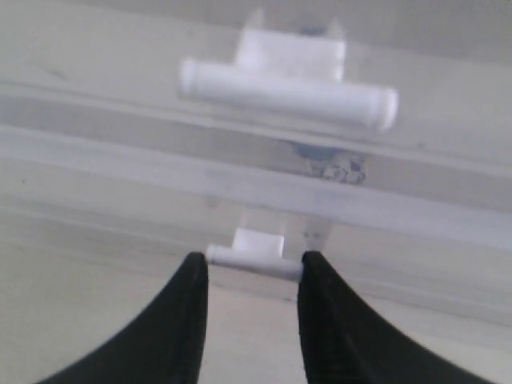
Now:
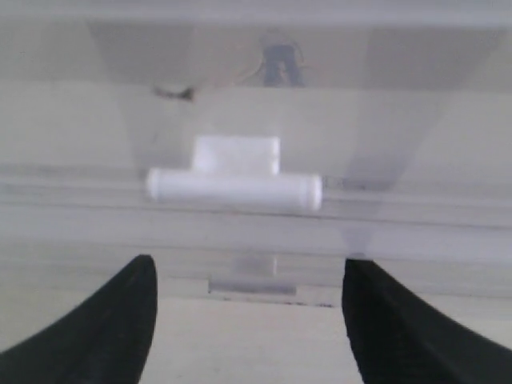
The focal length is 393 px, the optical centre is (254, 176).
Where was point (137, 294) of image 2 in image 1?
on the gripper
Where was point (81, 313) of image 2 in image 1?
on the gripper
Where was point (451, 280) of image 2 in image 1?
[480, 298]
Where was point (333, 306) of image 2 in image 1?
hidden
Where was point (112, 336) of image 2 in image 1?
on the gripper
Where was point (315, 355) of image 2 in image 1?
hidden
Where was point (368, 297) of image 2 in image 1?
on the gripper
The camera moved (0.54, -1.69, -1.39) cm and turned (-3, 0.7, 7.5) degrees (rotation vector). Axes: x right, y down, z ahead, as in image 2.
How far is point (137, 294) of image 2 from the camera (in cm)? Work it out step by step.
In image 1: it moves with the camera, so can't triangulate
Depth by eye ≈ 9.6 cm
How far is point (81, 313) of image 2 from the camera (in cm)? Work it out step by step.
In image 1: it moves with the camera, so can't triangulate
Depth by eye ≈ 8.3 cm
